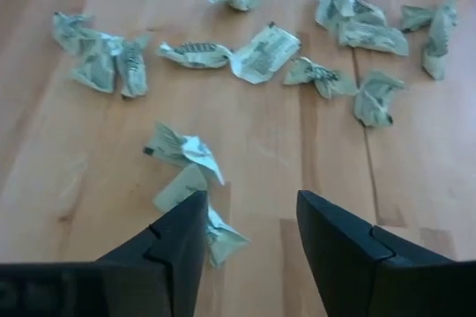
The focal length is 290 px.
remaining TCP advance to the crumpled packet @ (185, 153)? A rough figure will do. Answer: 53 mm
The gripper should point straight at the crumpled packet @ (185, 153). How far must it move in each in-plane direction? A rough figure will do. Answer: 36 mm to the left; 2 mm up
